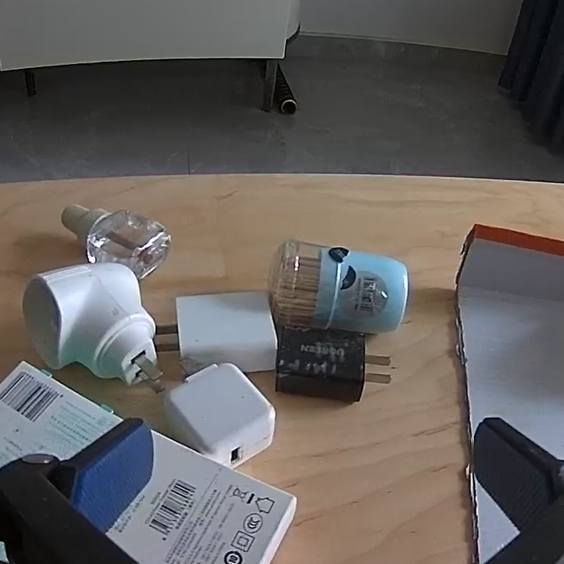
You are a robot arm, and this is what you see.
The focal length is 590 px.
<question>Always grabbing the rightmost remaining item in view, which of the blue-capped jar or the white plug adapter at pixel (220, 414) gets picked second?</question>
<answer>The white plug adapter</answer>
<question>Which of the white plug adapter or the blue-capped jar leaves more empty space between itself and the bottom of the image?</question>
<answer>The blue-capped jar</answer>
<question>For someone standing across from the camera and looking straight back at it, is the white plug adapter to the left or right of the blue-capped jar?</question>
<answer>Right</answer>
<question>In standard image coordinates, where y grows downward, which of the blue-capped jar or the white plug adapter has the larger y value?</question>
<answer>The white plug adapter</answer>
